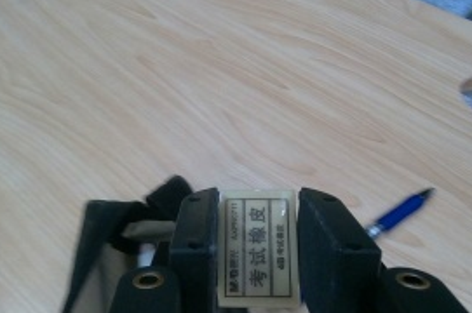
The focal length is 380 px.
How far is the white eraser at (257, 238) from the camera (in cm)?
11.0
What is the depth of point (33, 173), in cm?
31.6
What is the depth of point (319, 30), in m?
0.38
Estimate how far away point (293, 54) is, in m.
0.37
